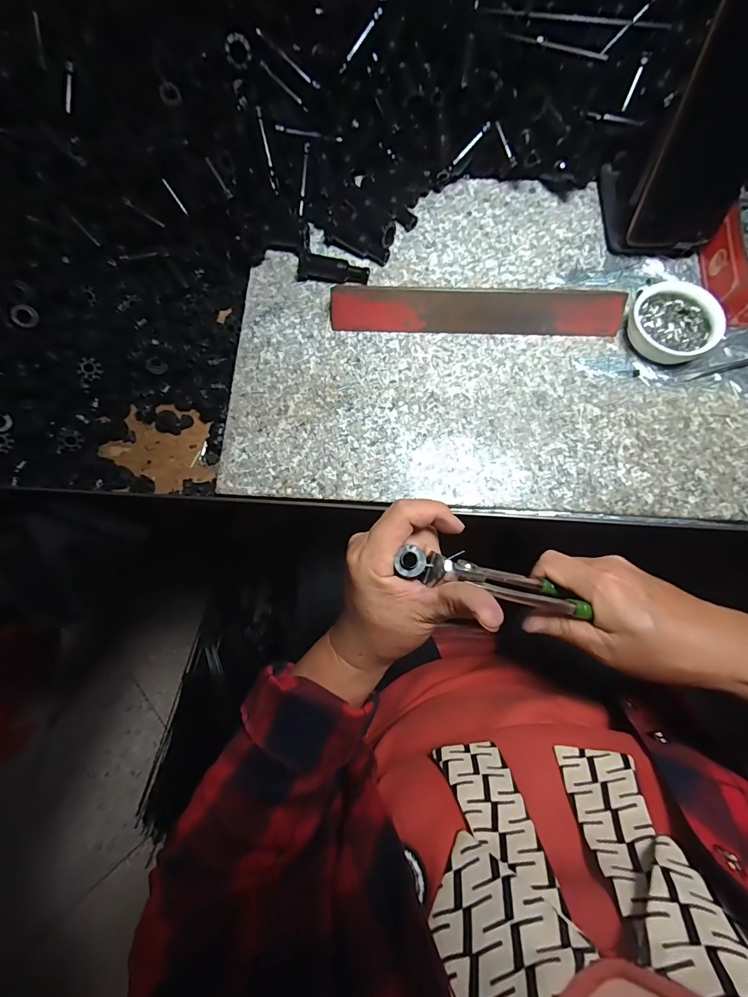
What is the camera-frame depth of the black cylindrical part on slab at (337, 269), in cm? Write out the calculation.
Opposite edges: (297, 266), (369, 273)
Physical size across the view ≈ 6.8 cm
Size in the image = sqrt((369 - 297)^2 + (273 - 266)^2) = 72 px
Focal length ≈ 410 px
Distance = focal length * physical size / size in the image = 410 * 6.8 / 72 = 38.7 cm
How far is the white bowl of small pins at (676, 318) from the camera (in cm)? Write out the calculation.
Opposite edges: (625, 323), (726, 322)
Physical size across the view ≈ 8.8 cm
Size in the image = sqrt((726 - 625)^2 + (323 - 322)^2) = 101 px
Distance = focal length * physical size / size in the image = 410 * 8.8 / 101 = 35.7 cm
